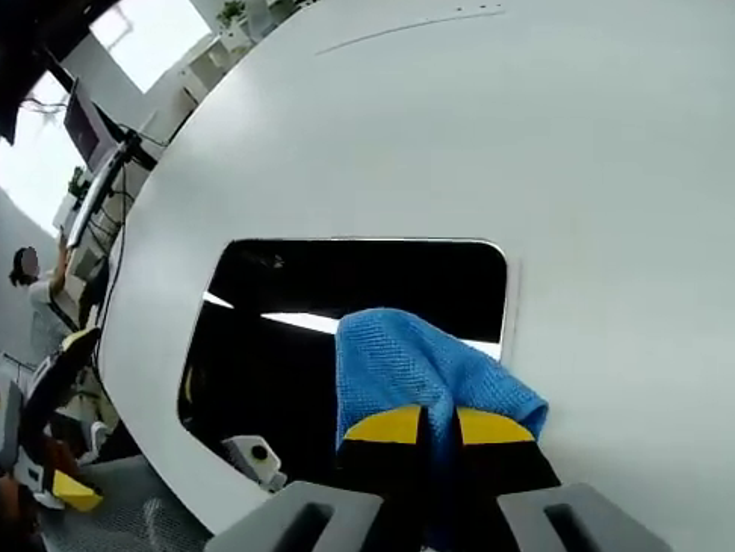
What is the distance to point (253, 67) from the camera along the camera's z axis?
1.949 feet

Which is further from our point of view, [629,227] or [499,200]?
[499,200]

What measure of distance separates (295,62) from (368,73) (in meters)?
0.236

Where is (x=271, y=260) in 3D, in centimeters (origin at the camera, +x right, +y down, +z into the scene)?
(-6.9, -1.0, 21.9)

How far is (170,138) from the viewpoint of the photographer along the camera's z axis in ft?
11.844

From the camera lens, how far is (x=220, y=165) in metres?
0.365

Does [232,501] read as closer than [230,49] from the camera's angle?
Yes

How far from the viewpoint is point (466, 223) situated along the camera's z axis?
0.541 feet

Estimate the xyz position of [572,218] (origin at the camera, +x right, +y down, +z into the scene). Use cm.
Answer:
(10.5, -3.0, 13.8)

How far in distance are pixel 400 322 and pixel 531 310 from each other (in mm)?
61

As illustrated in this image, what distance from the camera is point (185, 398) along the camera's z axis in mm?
211

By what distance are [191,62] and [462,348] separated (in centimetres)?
496.5

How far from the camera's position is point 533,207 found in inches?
5.92

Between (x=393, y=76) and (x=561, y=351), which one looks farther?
(x=393, y=76)

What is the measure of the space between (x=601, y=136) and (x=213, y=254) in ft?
1.060

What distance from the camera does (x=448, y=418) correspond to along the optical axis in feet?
0.326

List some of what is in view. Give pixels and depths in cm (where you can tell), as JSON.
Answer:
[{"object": "mirror", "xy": [282, 338]}, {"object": "cloth", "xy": [412, 371], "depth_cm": 11.0}]

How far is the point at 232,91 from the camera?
55.8cm
